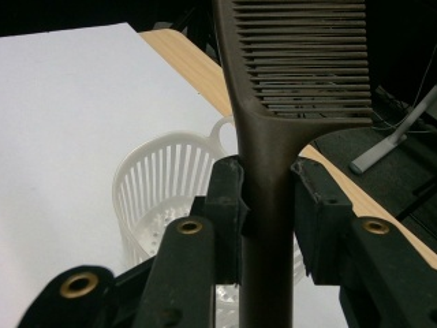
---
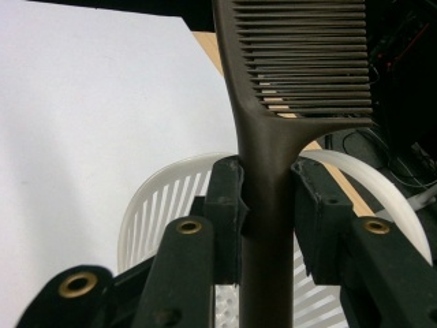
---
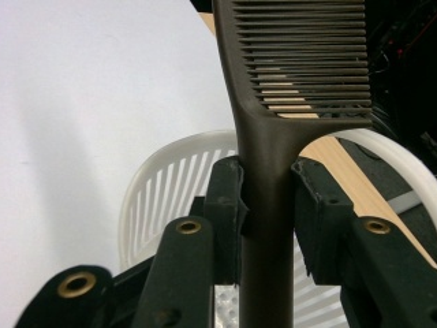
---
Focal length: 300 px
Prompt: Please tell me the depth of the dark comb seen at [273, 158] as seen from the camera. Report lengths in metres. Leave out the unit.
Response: 0.084

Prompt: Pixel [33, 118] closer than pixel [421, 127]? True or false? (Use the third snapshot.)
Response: True.

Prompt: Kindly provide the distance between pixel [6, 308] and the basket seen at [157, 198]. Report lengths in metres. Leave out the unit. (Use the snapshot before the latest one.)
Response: 0.105

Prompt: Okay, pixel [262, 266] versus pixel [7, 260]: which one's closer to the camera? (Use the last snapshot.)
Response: pixel [262, 266]

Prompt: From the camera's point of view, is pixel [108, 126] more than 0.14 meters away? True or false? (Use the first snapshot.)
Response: True.

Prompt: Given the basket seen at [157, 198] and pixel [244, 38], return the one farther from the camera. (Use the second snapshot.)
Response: basket seen at [157, 198]

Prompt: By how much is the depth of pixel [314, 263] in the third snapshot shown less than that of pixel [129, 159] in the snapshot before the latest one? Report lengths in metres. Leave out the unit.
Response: 0.187

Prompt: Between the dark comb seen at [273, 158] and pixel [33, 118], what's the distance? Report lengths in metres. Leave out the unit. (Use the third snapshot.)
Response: 0.219

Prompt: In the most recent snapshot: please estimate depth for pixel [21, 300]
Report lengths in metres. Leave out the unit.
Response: 0.165

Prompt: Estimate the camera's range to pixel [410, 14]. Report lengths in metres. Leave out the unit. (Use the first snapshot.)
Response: 1.178

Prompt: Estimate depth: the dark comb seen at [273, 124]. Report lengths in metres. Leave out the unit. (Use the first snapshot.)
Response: 0.080

